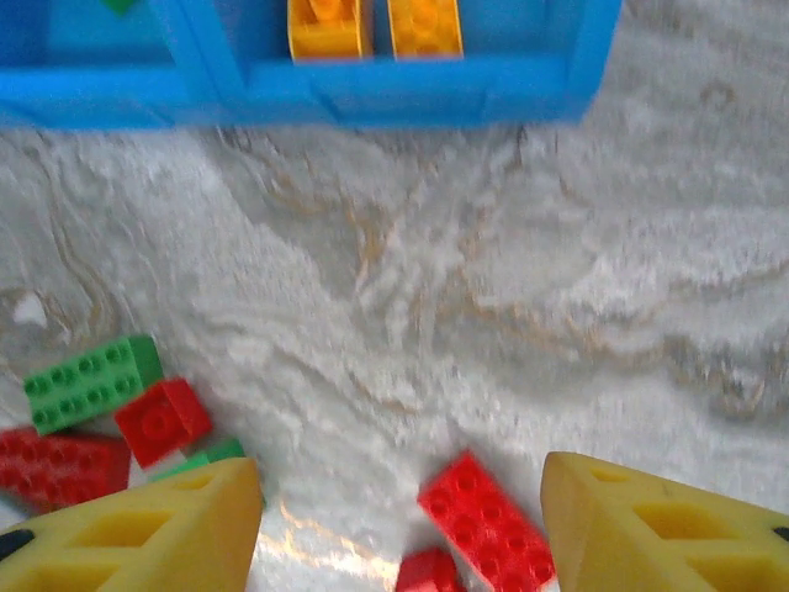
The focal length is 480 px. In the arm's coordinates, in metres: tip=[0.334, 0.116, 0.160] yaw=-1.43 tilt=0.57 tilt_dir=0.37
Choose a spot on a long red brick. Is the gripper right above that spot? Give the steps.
Long red brick: at (488, 519)
Going straight down, the gripper lands at: (442, 400)
Error right in the picture ≈ 0.020 m
Error up in the picture ≈ -0.049 m
Picture right, in the arm's axes = (cos(yaw), sin(yaw)) = (cos(-1.43), sin(-1.43)) = (0.140, -0.990)
Picture up, in the arm's axes = (-sin(yaw), cos(yaw)) = (0.990, 0.140)
Move = error right × picture right + error up × picture up = 0.020 × (0.140, -0.990) + (-0.049) × (0.990, 0.140) = (-0.046, -0.027) m
Target = tip + move = (0.334, 0.116) + (-0.046, -0.027) = (0.288, 0.089) m
Length of the move = √((-0.046)² + (-0.027)²) = 0.053 m
Lined up (within 0.02 m)? 0.053 ≥ 0.02, so no
